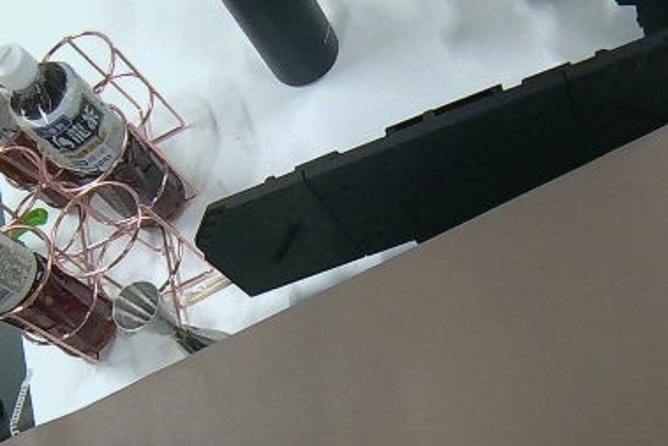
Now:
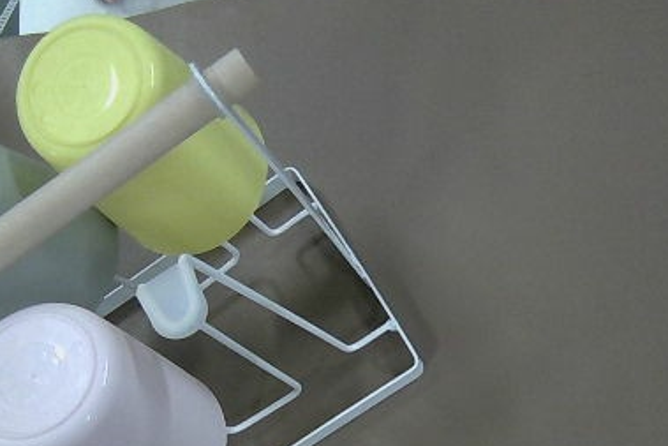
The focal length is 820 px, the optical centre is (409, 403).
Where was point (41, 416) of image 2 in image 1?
out of view
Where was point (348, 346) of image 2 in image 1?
out of view
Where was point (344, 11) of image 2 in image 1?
[270, 353]
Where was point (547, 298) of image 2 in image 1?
out of view
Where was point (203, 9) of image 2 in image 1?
[166, 375]
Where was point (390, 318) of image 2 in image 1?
out of view
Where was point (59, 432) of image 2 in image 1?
out of view
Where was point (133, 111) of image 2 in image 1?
out of view
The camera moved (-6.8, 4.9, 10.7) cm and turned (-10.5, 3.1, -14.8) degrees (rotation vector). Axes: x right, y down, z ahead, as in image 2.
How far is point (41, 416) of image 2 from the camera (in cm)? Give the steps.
Match in image 1: out of view, so can't triangulate
Estimated depth ≈ 26.0 cm
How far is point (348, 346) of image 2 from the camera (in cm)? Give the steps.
Match in image 1: out of view, so can't triangulate
Estimated depth ≈ 41.4 cm
